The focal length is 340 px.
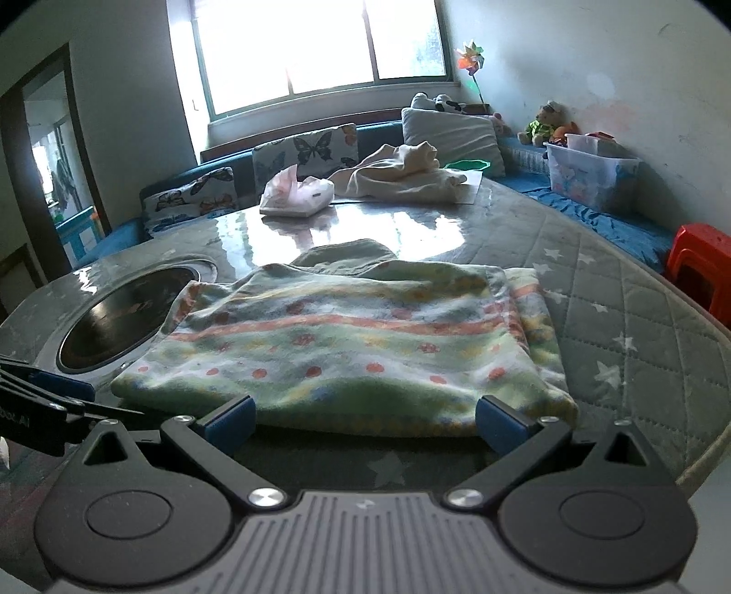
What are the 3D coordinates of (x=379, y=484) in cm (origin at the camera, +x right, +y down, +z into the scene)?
(0.7, 8.1, 15.1)

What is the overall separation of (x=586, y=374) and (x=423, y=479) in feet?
0.40

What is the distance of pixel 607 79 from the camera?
3.235 feet

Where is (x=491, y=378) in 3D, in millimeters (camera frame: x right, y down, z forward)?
(69, 34, 175)

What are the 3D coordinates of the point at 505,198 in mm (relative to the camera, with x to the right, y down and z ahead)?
(215, -181, 470)

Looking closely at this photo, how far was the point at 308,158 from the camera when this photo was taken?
1738mm

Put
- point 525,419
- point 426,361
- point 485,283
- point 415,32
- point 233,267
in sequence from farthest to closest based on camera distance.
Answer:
1. point 415,32
2. point 233,267
3. point 485,283
4. point 426,361
5. point 525,419

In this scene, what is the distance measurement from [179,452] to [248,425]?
0.05 m

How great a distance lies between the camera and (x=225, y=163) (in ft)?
5.71

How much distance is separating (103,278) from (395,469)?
0.64m

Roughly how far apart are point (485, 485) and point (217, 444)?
0.262ft

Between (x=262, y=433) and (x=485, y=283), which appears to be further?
(x=485, y=283)

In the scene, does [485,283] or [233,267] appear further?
[233,267]

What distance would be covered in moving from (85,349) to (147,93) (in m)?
2.10

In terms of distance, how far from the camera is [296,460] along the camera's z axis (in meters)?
0.17

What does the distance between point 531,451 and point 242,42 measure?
3.11 metres

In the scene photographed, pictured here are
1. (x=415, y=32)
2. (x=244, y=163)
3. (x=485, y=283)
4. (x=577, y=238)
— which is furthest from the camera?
(x=415, y=32)

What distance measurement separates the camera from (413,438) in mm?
170

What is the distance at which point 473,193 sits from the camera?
0.51m

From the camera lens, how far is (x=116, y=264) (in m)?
0.55

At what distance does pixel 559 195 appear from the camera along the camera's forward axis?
52.73 inches

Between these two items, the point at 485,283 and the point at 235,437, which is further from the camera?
the point at 485,283

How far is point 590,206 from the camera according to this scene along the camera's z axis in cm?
118.8
